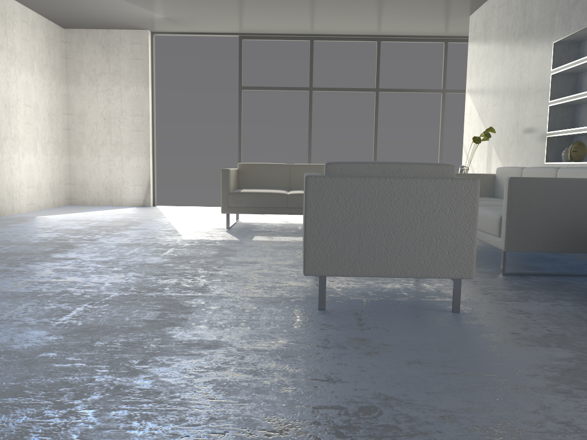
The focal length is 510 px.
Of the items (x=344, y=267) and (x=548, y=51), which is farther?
(x=548, y=51)

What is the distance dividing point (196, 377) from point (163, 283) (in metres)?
1.26

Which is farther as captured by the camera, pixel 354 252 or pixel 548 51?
pixel 548 51

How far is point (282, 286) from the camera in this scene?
267cm

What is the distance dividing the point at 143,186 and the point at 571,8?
566 cm

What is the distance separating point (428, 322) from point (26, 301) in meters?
1.79

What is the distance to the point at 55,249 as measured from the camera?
3686mm

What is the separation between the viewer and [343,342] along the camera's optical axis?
184 centimetres

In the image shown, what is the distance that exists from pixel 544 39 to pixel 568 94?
20.9 inches

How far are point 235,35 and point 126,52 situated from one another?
1.56m

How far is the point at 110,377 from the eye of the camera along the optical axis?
1.51m

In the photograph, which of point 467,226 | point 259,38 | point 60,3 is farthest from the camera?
point 259,38

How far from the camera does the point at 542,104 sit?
170 inches

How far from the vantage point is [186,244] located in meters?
4.02

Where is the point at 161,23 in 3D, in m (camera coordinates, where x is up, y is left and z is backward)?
(2.63, 1.77, -6.82)

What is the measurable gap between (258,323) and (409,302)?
77 cm

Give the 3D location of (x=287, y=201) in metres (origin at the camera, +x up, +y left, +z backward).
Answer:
(0.18, 0.06, -4.99)

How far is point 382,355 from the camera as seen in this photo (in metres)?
1.72

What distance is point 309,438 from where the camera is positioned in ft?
3.90

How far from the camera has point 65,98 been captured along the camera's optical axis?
724 cm

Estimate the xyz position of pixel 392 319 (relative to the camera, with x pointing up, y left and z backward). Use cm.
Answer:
(-42, -42, -213)

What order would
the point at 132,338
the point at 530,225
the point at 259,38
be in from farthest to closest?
the point at 259,38
the point at 530,225
the point at 132,338
